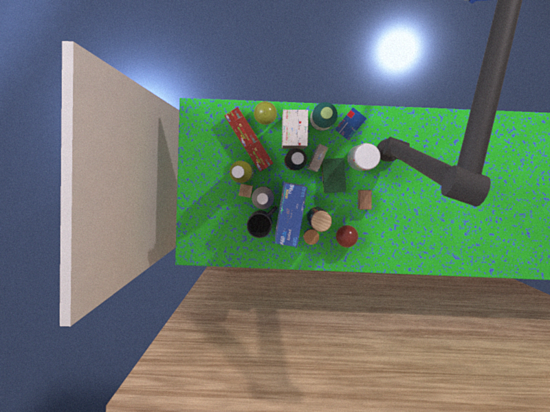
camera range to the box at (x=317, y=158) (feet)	4
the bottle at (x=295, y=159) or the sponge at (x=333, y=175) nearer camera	bottle
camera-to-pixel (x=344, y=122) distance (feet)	5
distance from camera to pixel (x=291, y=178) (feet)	5
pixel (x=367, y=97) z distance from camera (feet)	7
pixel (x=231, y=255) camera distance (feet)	5
